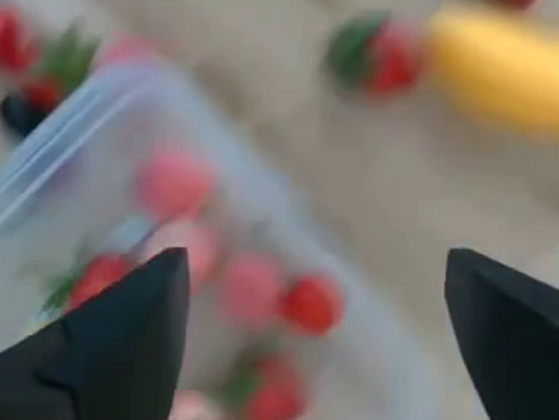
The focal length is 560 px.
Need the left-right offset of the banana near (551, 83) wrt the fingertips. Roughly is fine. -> 9cm to the right
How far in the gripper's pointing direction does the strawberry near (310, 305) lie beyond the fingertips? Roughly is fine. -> Approx. 10cm
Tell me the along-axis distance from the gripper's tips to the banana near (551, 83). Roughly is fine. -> Approx. 12cm
